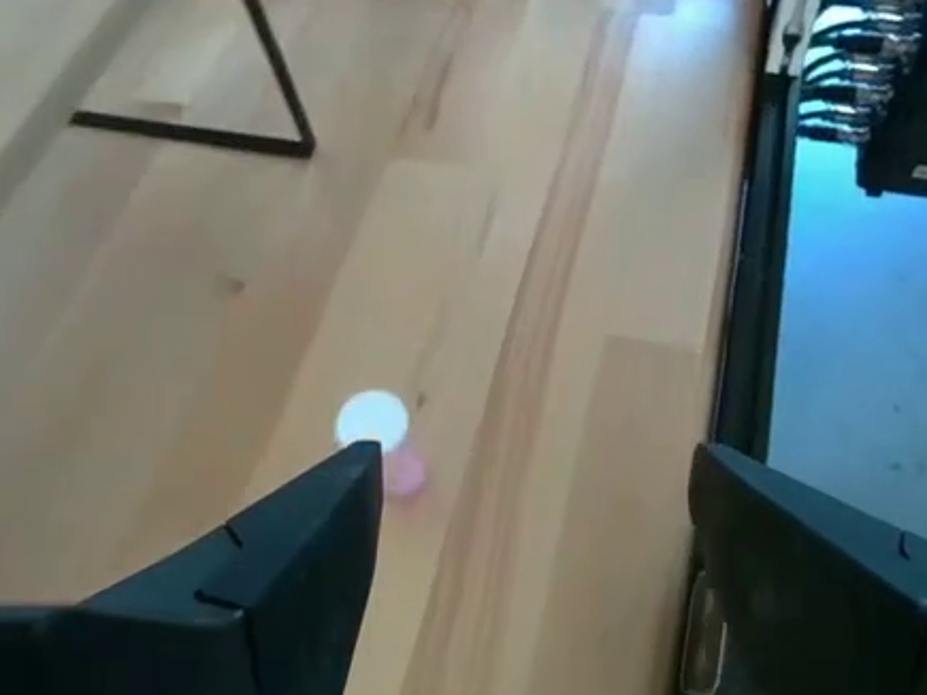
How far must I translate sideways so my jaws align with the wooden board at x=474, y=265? Left: 1.1 centimeters
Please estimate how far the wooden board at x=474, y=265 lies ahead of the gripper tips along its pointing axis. 25.2 centimeters
